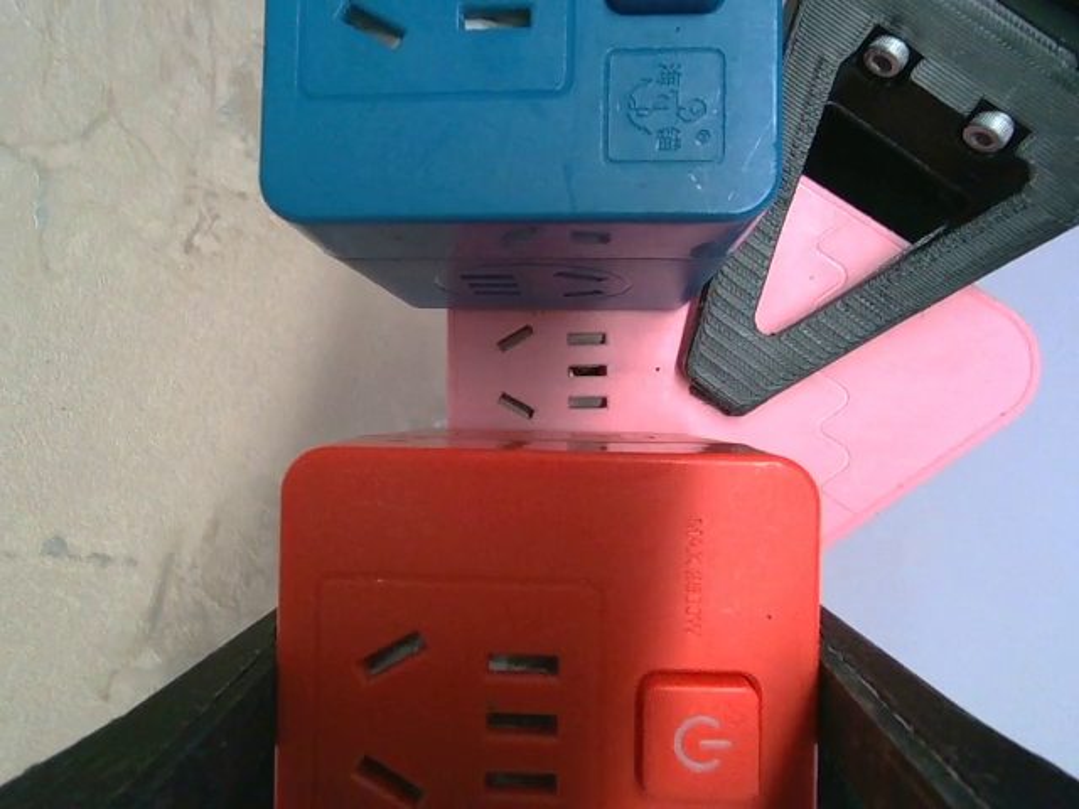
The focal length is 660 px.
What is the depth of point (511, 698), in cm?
6.8
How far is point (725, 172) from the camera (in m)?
0.069
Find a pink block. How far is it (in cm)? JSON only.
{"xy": [582, 363], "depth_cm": 12.8}
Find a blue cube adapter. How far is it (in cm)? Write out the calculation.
Location: (523, 118)
Edges: (260, 154), (779, 154)
Size in pixels = 779 − 260 = 519 px
Actual size ≈ 5.6 cm
Depth = focal length × actual size ÷ size in pixels = 660 × 5.6 ÷ 519 = 7.1 cm
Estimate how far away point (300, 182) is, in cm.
7.3
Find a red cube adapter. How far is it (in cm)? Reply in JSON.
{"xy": [547, 626], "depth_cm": 6.8}
